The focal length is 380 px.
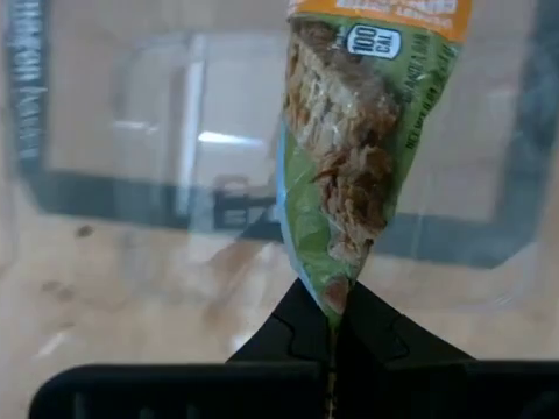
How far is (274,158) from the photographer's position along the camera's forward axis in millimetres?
204

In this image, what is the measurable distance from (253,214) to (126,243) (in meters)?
0.075

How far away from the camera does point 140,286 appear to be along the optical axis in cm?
21.9

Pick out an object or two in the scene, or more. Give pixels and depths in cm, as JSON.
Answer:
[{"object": "tan-green granola bar", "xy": [361, 139], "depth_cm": 7.7}]

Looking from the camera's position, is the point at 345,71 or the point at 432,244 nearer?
the point at 345,71

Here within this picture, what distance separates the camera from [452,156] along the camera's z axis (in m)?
0.200

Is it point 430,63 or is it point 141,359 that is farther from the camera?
point 141,359

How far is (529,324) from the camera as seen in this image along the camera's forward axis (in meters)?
0.214

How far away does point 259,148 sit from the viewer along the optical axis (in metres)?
0.203

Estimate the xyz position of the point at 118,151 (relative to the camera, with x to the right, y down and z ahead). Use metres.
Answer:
(-0.088, -0.031, 0.207)

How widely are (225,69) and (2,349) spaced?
0.703 feet

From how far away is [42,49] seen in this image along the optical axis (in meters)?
0.199

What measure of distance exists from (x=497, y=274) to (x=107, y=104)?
9.23 inches

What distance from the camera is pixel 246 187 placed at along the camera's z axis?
207 mm

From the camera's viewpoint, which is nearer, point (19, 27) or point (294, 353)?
point (294, 353)

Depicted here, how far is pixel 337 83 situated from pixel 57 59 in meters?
0.185

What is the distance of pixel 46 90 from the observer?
0.203m

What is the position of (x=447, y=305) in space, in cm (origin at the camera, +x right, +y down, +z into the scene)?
(9.6, 5.5, 21.4)
